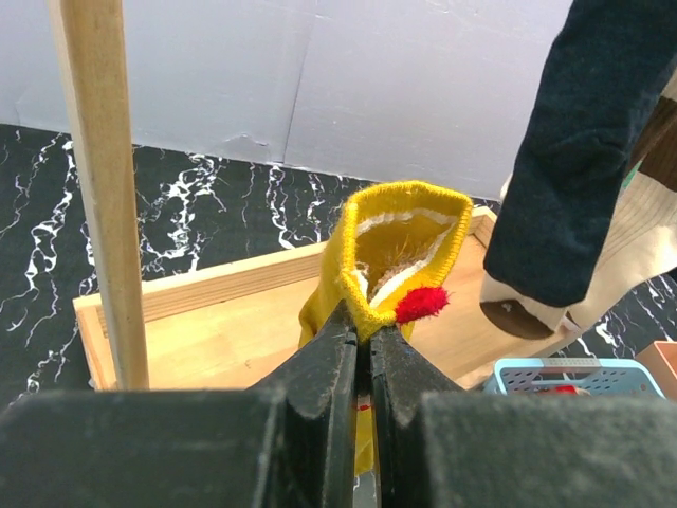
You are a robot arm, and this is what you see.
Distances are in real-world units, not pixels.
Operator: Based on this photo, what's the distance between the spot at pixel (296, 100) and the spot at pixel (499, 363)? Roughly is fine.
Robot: 455 mm
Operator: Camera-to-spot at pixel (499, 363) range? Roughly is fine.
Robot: 460 mm
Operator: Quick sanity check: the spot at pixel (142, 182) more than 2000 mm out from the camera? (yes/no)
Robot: no
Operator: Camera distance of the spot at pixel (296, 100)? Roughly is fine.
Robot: 669 mm
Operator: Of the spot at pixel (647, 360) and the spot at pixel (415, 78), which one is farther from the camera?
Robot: the spot at pixel (415, 78)
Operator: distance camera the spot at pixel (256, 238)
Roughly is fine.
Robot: 615 mm
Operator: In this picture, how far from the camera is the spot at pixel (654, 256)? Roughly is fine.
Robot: 387 mm
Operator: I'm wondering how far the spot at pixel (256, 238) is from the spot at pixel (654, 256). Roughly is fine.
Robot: 452 mm
